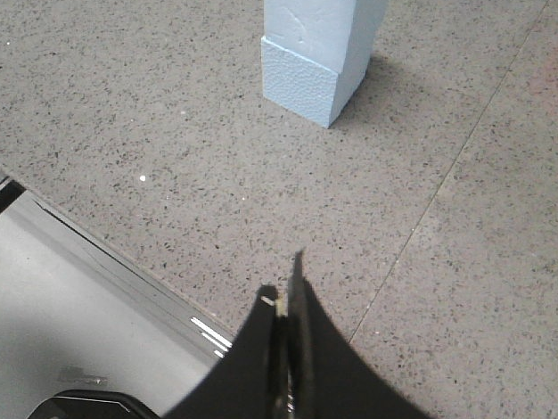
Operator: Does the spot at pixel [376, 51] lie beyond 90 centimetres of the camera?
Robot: Nope
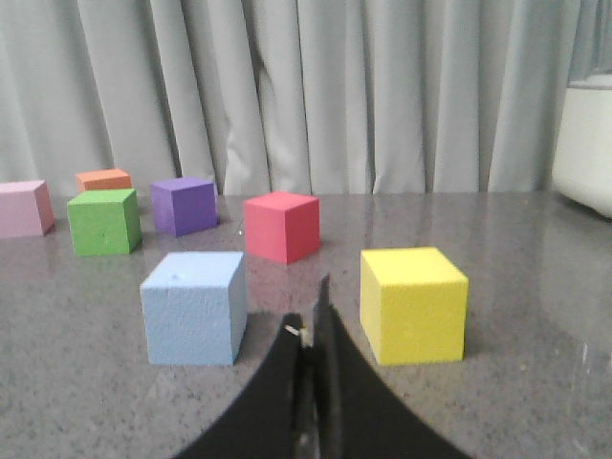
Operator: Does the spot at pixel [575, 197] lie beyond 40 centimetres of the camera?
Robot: Yep
